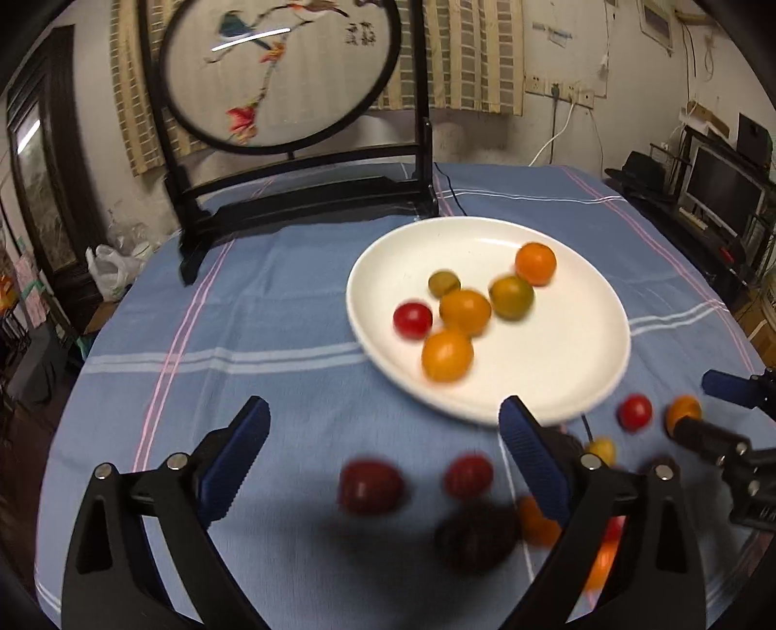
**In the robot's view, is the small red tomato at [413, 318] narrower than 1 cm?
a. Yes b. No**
b

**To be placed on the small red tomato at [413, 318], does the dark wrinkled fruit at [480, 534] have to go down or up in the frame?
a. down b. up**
b

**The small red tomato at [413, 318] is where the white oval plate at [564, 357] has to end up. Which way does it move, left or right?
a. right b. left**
b

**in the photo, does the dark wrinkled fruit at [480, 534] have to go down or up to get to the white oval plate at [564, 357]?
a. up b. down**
a

